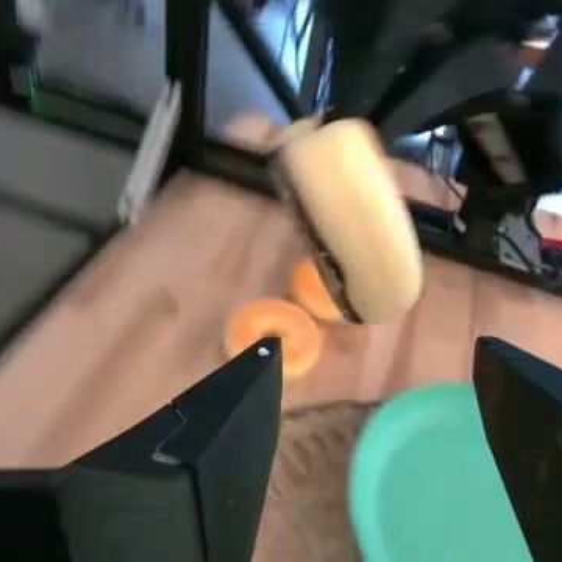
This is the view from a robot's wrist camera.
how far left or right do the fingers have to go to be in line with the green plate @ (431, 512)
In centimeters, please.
For the green plate: 5.8 cm right.

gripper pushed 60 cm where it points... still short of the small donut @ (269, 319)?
no

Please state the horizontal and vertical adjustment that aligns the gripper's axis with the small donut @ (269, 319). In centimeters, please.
It's 7.7 cm left and 14.6 cm down.

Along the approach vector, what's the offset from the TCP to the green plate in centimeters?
It's 20.0 cm.

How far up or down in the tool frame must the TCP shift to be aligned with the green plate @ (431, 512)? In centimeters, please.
It's 24.6 cm down in the gripper's frame.

